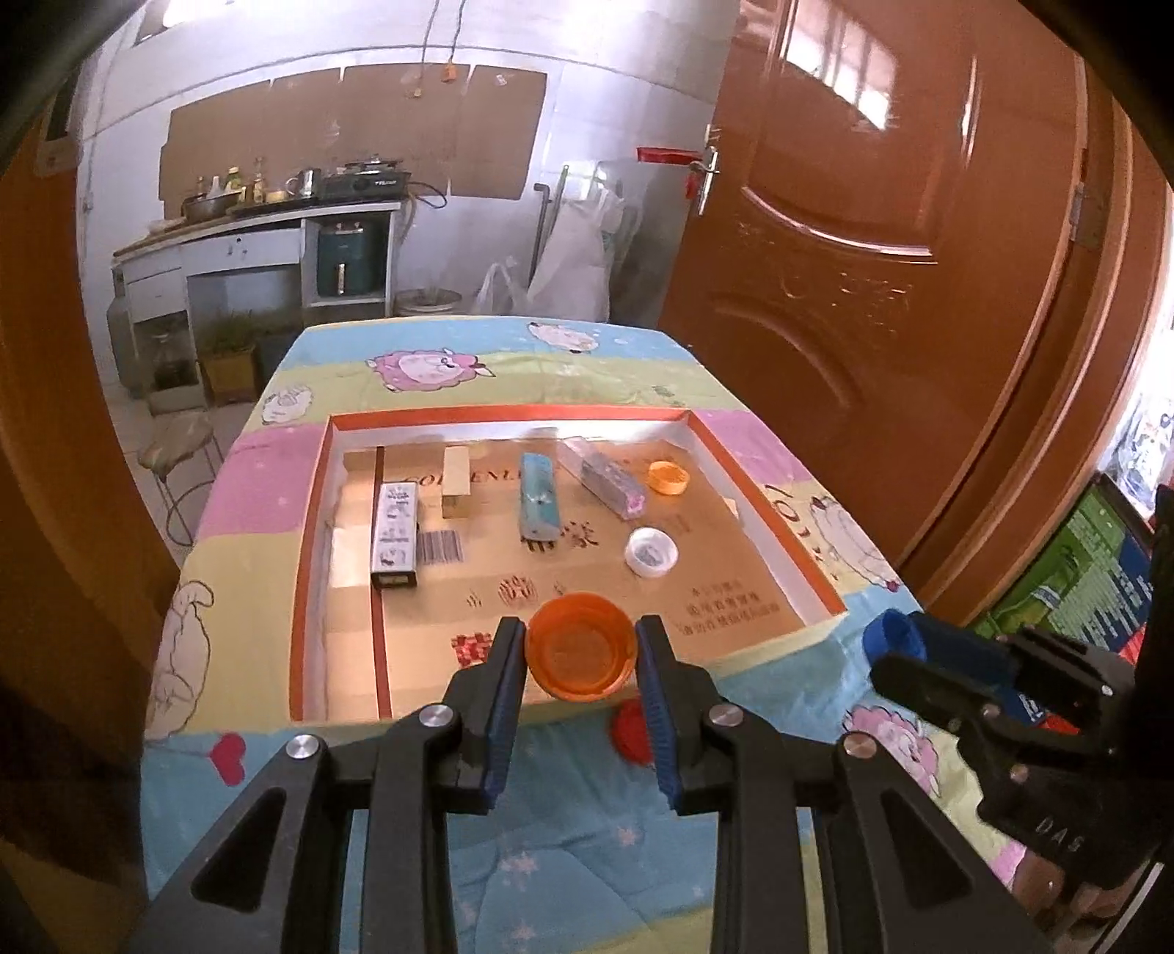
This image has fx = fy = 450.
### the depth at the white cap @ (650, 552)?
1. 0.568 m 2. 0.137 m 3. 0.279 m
3. 0.279 m

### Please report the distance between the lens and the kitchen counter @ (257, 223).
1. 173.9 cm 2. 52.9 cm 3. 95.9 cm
3. 95.9 cm

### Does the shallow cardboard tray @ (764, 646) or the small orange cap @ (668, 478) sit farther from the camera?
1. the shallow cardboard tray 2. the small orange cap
2. the small orange cap

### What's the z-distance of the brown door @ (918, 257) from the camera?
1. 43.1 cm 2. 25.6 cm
1. 43.1 cm

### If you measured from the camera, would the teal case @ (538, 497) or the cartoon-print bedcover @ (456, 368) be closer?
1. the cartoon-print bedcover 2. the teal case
2. the teal case

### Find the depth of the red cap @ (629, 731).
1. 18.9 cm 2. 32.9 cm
1. 18.9 cm

